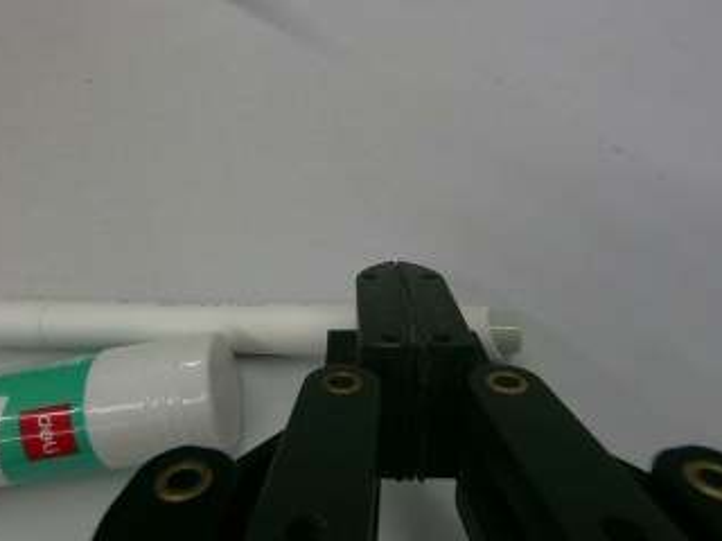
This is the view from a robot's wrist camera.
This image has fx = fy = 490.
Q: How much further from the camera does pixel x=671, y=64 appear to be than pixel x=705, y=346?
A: My estimate is 2.0 inches.
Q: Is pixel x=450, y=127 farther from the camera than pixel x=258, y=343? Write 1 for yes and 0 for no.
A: 1
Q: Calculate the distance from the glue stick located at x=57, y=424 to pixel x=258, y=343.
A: It's about 1.8 inches.
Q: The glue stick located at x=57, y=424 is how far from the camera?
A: It's 3.7 inches away.
